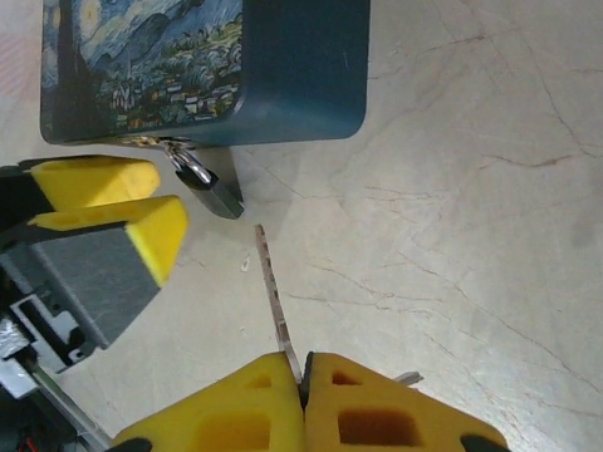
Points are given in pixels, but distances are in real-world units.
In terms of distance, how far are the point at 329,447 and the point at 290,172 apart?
0.19 metres

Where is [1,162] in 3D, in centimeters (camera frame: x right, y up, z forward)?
(-32.8, 6.9, 52.9)

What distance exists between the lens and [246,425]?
0.07m

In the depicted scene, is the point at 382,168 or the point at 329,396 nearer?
the point at 329,396

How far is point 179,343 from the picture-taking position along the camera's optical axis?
0.31 m

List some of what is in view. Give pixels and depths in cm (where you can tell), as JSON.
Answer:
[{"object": "padlock", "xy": [207, 188], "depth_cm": 24.7}, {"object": "key", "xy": [274, 298]}]

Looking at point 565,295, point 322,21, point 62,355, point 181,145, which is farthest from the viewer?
point 181,145

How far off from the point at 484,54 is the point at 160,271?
0.16 m

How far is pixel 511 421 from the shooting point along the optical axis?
0.586ft

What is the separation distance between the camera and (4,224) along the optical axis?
22.1 cm

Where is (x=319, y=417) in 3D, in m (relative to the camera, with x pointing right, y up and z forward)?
(0.002, -0.026, 0.069)

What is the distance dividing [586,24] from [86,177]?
0.760 ft

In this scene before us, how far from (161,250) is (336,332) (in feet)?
0.28

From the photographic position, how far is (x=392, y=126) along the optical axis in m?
0.21

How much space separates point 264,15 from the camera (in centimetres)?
16.2

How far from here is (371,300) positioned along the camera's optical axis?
21.7 cm

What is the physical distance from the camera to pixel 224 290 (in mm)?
282

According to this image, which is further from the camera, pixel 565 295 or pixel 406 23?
pixel 406 23
